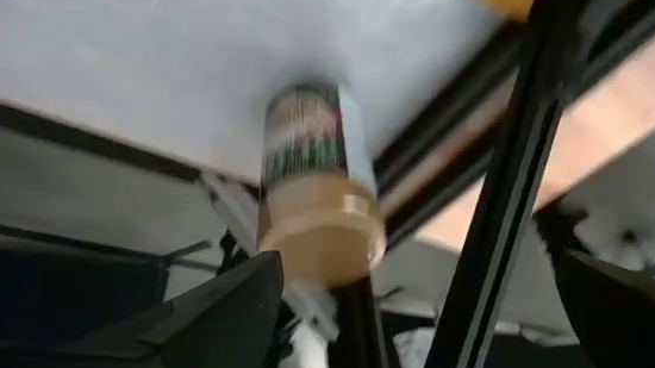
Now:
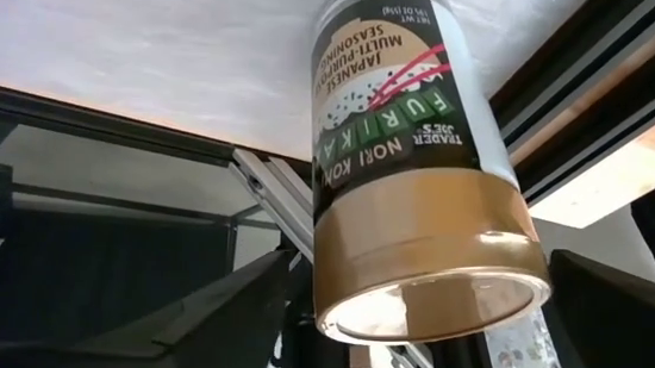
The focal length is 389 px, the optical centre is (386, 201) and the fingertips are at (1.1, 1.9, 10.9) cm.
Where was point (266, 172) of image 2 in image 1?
[223, 189]
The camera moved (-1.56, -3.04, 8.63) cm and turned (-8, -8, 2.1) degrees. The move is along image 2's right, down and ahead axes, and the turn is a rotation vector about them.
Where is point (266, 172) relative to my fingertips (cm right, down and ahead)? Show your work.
Match in image 1: (223, 189)
Lens distortion: small
With the camera's turn undone = (223, 189) rotated by (8, 8, -2.1) degrees = (281, 141)
Shift in y = 141 - 172 = -31 px
Pixels from centre = 141 - 201 = -60 px
Depth = (focal length * move down - pixels from centre * move ahead) / shift = (389 * (-3.04) - (-60) * 8.63) / (-31) = (-1182.56 - (-517.8)) / (-31) = -664.76 / (-31) = 21.4 cm
Right of the camera = (x - centre x) * depth / focal length = (266 - 386) * 21.4 / 389 = -6.6 cm
Down from the camera = (y - centre y) * depth / focal length = (172 - 201) * 21.4 / 389 = -1.6 cm
From the fingertips = (right, down, depth) - fingertips = (-6.6, -1.6, 21.4) - (1.1, 1.9, 10.9) = (-7.7, -3.5, 10.5) cm
Would the fingertips close on that exact spot? no
